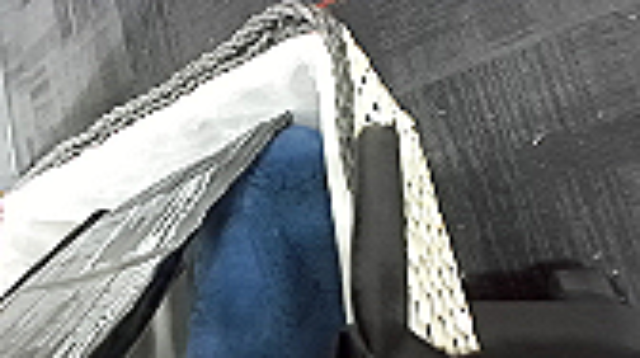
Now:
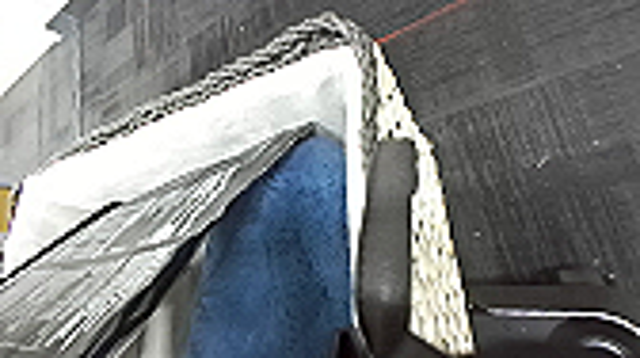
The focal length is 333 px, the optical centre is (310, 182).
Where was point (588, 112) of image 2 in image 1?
[592, 76]
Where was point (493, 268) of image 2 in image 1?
[481, 264]
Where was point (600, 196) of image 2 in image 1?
[603, 178]
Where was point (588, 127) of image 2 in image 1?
[592, 95]
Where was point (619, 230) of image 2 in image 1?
[624, 217]
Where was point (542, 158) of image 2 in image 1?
[538, 134]
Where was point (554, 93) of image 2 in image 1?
[551, 53]
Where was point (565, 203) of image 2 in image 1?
[563, 188]
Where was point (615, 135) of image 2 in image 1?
[624, 104]
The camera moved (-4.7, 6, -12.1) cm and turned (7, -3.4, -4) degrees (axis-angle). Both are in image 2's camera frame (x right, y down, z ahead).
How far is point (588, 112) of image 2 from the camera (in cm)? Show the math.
Match in image 1: (592, 76)
Lens distortion: small
Corrected for the turn = (592, 76) rotated by (-7, 3.4, 4) degrees = (625, 136)
Parallax in x = 625 - 588 = 37 px
Pixels from centre = 625 - 310 = 315 px
Depth = (focal length * move right - pixels from centre * move ahead) / parallax = (333 * (-4.7) - 315 * (-12.1)) / 37 = (-1565.1 - (-3811.5)) / 37 = 2246.4 / 37 = 60.7 cm
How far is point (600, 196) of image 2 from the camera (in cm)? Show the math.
Match in image 1: (603, 178)
Lens distortion: small
Corrected for the turn = (603, 178) rotated by (-7, 3.4, 4) degrees = (641, 242)
Parallax in y = 242 - 196 = 46 px
Pixels from centre = 242 - 182 = 60 px
Depth = (focal length * move down - pixels from centre * move ahead) / parallax = (333 * 6 - 60 * (-12.1)) / 46 = (1998 - (-726)) / 46 = 2724 / 46 = 59.2 cm
